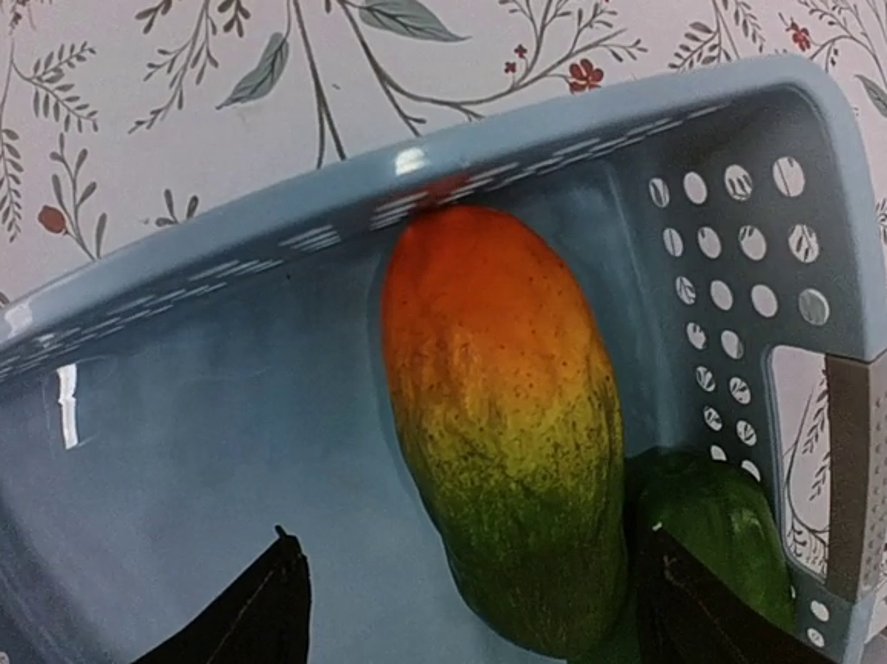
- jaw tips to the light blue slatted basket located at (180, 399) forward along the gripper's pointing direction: 0.046 m
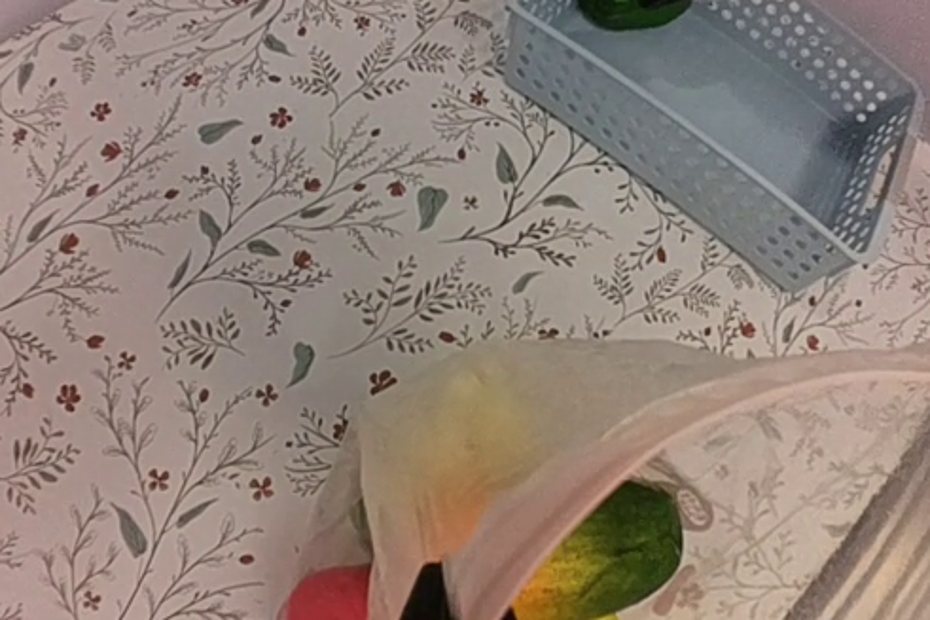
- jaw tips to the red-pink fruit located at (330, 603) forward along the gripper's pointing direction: 0.105 m
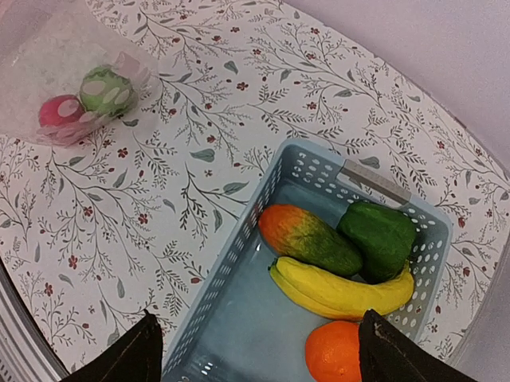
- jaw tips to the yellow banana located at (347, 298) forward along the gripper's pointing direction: 0.102 m
